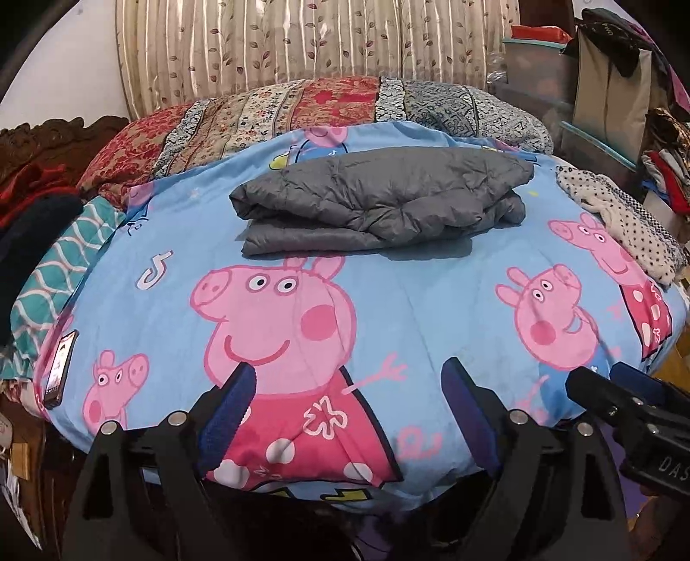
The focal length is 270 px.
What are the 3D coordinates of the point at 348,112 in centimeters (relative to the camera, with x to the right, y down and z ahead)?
(0.8, -50.6, 61.7)

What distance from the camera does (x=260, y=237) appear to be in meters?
0.359

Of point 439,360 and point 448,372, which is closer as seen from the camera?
point 448,372

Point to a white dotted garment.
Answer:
[621, 215]

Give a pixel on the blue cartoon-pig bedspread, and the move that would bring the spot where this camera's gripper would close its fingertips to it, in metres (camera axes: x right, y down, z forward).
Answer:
(431, 302), offset (0.100, -0.024, 0.167)

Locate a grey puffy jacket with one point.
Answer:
[384,198]

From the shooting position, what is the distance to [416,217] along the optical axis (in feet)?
1.042

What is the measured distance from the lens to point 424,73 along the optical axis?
1021 millimetres

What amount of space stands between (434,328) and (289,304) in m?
0.169

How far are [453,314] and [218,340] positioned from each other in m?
0.269

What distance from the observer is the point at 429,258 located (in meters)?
0.352

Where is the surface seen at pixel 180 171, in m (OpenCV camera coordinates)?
(-0.483, -0.359, 0.605)

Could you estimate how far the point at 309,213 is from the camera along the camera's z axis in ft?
1.128

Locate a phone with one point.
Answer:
(61, 366)

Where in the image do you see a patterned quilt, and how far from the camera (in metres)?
[302, 107], 0.635 metres

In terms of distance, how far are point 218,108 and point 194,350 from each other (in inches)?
33.40

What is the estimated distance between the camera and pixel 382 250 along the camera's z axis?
37.2cm

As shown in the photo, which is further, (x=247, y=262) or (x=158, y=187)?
(x=158, y=187)

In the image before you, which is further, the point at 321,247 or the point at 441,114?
the point at 441,114

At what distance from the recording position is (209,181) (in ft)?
1.935

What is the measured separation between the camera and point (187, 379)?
24.1 centimetres

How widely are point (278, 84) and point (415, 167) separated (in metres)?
0.708
